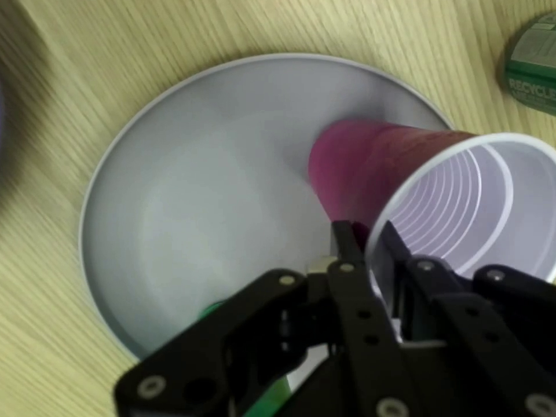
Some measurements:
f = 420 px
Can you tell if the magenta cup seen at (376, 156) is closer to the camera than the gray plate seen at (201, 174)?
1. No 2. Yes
2. Yes
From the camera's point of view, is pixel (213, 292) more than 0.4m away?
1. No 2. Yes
1. No
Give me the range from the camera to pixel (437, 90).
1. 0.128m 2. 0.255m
2. 0.255m
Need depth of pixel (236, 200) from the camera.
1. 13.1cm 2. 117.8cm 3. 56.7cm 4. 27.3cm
4. 27.3cm
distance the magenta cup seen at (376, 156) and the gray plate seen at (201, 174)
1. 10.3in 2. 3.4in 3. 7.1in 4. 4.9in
4. 4.9in
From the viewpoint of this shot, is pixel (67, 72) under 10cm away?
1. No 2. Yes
1. No
